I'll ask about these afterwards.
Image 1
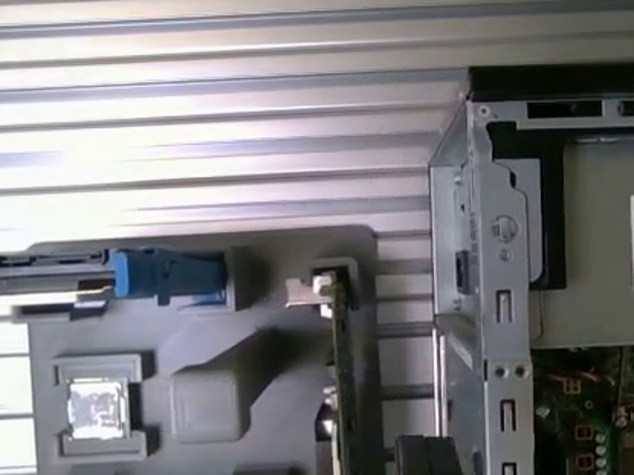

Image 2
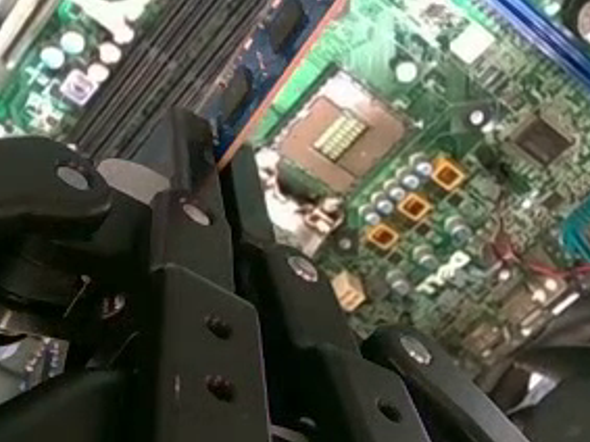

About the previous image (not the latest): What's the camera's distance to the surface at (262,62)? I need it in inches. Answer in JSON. {"result_in": 15.3}
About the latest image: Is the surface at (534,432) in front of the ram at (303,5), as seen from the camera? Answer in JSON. {"result": false}
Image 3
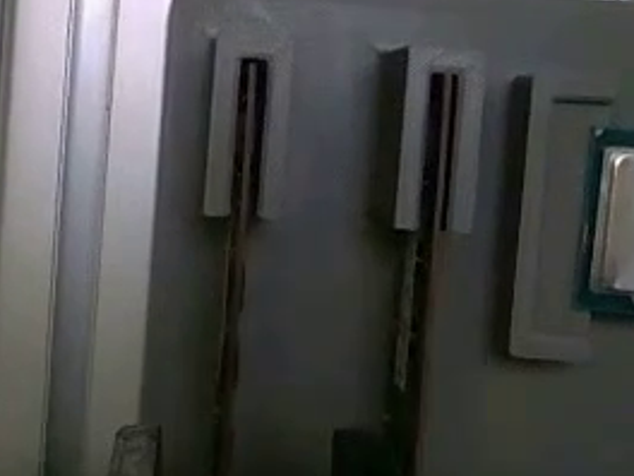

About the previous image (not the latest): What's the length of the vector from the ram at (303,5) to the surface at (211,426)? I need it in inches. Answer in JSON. {"result_in": 4.1}
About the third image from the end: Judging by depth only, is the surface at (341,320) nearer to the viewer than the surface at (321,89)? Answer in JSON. {"result": true}
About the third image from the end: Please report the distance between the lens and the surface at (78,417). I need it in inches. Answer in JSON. {"result_in": 14.6}
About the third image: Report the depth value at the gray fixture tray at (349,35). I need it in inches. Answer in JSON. {"result_in": 7.8}
